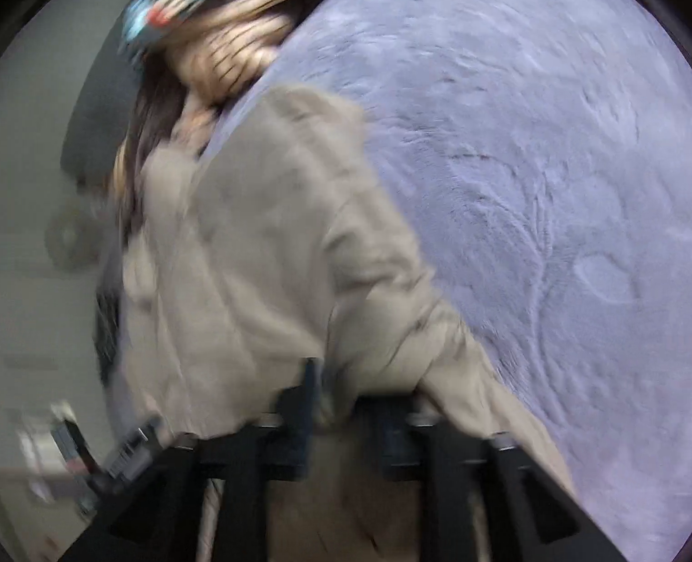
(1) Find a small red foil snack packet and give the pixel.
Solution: I can't find the small red foil snack packet in this picture.
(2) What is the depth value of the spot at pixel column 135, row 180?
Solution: Somewhere near 38 centimetres.
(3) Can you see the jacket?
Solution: Yes.
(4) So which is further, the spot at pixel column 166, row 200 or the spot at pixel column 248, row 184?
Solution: That would be the spot at pixel column 166, row 200.
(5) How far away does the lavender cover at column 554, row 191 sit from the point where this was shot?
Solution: It's about 9 centimetres away.
